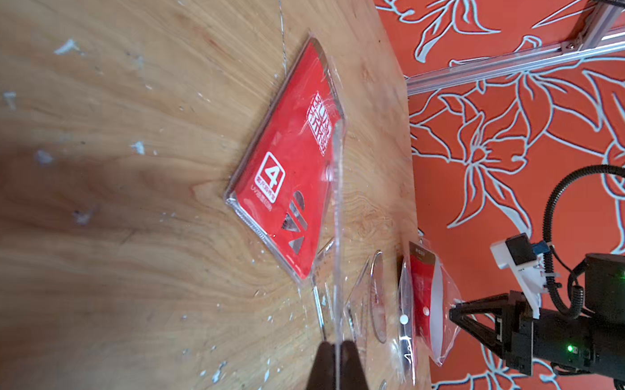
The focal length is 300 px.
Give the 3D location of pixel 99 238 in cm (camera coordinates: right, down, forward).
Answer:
(-6.4, 1.2, 9.6)

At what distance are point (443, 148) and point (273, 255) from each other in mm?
691

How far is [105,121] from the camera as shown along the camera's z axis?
0.100 metres

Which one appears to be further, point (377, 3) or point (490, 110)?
point (490, 110)

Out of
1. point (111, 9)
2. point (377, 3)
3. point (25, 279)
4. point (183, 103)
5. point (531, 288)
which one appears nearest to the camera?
point (25, 279)

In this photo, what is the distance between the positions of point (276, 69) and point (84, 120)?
0.400 feet

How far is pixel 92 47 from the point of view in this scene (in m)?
0.098

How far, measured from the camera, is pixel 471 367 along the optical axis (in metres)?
0.675

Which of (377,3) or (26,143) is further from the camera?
(377,3)

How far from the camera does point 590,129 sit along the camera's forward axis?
1.990ft

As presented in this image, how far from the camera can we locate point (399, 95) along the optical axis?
62.6cm

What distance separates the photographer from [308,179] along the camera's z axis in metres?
0.204

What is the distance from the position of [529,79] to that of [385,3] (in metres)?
0.423

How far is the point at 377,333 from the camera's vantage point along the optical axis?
13.17 inches

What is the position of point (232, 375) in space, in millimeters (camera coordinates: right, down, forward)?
(-35, 75, 139)

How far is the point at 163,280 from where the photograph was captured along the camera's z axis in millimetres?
114

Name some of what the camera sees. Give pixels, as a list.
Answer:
- clear ruler (338, 224)

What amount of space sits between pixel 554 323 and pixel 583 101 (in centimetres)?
54.5
